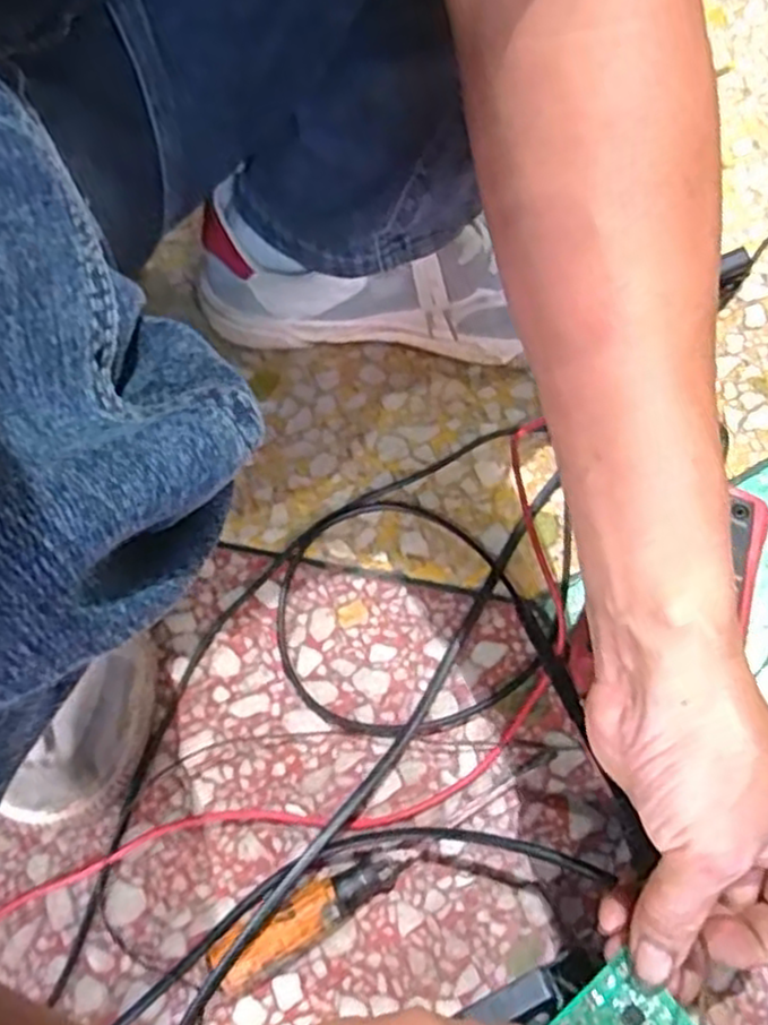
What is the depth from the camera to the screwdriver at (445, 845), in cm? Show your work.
Edge pixels: (208, 968), (544, 747)
Real size parallel to the image plane ≈ 18.1 cm
Apparent size = sqrt((544 - 208)^2 + (968 - 747)^2) = 402 px
Focal length ≈ 830 px
Depth = focal length * real size / apparent size = 830 * 18.1 / 402 = 37.4 cm
